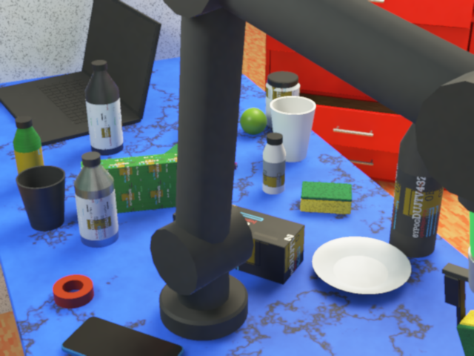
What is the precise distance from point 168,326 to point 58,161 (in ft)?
1.952

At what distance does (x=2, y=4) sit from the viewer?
1834 mm

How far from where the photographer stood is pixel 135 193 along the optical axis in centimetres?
134.3

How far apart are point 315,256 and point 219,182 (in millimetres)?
313

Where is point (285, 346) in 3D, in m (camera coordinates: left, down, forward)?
(-0.067, 0.234, 1.043)

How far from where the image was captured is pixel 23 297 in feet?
3.752

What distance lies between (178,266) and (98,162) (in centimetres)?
28.6

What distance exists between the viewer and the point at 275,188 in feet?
4.616

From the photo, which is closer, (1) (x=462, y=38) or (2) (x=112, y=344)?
(2) (x=112, y=344)

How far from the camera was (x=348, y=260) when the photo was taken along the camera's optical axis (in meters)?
1.216

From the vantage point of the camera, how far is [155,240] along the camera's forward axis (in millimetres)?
1030

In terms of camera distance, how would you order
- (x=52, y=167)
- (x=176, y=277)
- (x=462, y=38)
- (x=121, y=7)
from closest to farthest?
(x=176, y=277)
(x=52, y=167)
(x=121, y=7)
(x=462, y=38)

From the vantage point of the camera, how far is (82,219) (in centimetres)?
124.0

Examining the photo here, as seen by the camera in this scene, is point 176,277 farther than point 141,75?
No

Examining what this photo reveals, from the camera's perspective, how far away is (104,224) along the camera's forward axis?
1242mm

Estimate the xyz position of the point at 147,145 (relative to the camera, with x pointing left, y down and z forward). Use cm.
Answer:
(19.2, -6.9, 159.8)

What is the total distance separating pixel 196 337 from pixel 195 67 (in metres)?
0.394
